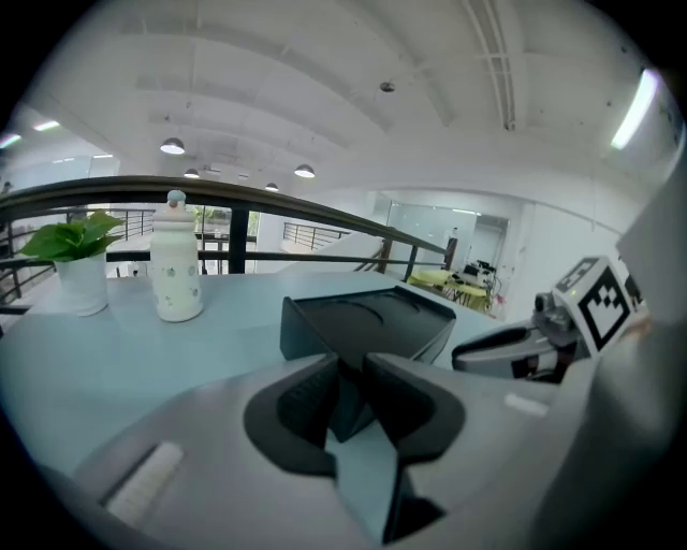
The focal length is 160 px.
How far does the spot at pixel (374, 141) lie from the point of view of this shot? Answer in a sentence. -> From where the picture was taken, the spot at pixel (374, 141) is about 3514 millimeters away.
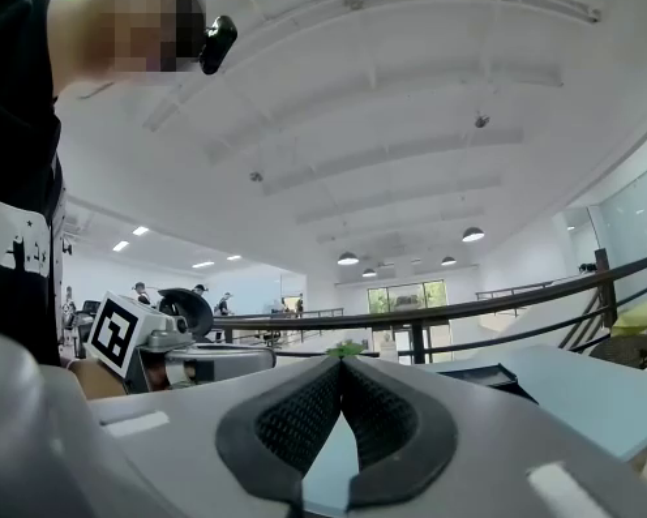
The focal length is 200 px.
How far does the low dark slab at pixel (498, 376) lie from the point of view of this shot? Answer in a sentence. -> From where the picture was taken, the low dark slab at pixel (498, 376) is about 397 millimeters away.
